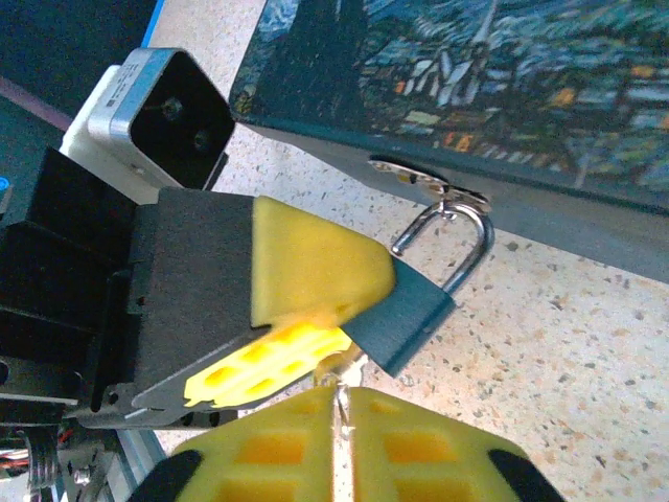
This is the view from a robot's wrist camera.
> The blue painted tin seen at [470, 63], left of the hand or right of it?
right
> The padlock, left of the hand or right of it?
right
> In the end effector frame, what up/down move lines me up with the blue painted tin? Measure in inches. No need to be exact. Don't use digits.
up three inches
> Looking through the wrist camera, do I go up or down to face the padlock head-on?
up
